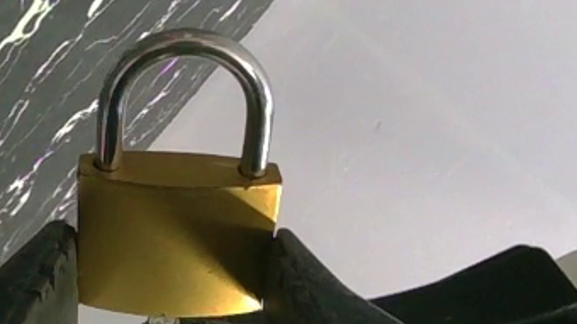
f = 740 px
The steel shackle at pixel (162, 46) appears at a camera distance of 0.123m.
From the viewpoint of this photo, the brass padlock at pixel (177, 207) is 0.133m away.
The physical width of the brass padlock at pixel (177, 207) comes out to 0.037m.
